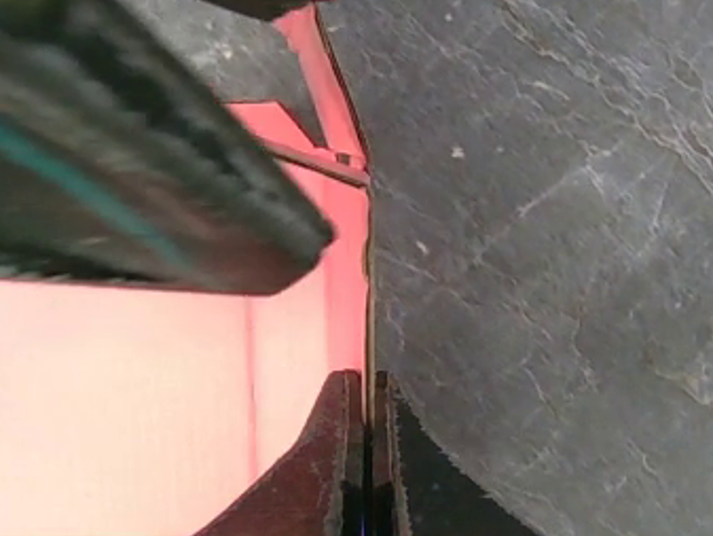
> What's the distance from my viewpoint to pixel (703, 405)? (Unit: cm) Round it. Leave out the unit.
22
> What's the camera's distance to pixel (580, 106)? (Unit: cm) Round it. Leave out the unit.
21
> Pixel (517, 469) is how far from the camera? (Unit: cm) Round it. Leave out the unit.
23
> How far into the scene is pixel (398, 318), counting from the camera? (Unit: cm) Round it. Leave out the unit.
22
> Is the gap between the camera and pixel (360, 392) smaller than 25 cm? Answer yes or no.
yes
